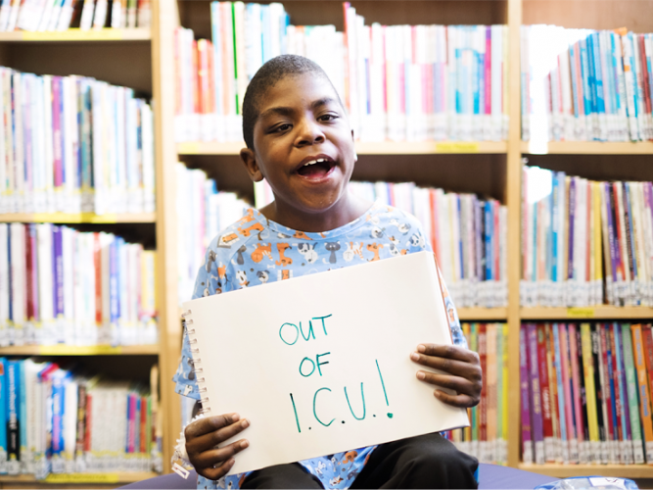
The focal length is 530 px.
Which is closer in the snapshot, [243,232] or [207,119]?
[243,232]

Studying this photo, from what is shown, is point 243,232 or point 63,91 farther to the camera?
point 63,91

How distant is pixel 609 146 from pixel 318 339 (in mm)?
1197

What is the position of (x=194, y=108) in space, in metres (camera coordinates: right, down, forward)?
(-0.40, -0.42, 1.61)

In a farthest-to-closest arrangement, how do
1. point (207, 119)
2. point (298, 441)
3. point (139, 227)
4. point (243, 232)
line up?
point (139, 227) > point (207, 119) > point (243, 232) > point (298, 441)

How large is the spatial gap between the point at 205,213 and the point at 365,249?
2.38 feet

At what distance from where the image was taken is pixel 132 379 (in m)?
1.89

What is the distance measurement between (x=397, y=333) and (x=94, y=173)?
3.82 ft

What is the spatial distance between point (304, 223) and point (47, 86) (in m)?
1.04

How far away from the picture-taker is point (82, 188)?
1628mm

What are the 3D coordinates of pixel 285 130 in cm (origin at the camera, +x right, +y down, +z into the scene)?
(-8, -22, 100)

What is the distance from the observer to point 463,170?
193 cm

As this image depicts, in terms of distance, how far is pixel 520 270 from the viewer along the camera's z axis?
1626 millimetres

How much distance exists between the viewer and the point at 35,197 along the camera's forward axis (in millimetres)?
1616

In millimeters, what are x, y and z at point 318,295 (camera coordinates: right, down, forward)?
(-13, 83, 867)

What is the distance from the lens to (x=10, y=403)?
165 centimetres

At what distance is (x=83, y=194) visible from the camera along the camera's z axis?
162 cm

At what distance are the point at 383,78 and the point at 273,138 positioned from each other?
0.70 metres

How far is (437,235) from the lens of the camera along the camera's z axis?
1.62m

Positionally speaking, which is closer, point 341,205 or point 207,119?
point 341,205

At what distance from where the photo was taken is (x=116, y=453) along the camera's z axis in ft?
5.51

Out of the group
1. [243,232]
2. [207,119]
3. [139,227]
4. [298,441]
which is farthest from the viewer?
[139,227]

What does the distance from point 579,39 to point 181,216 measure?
129 centimetres
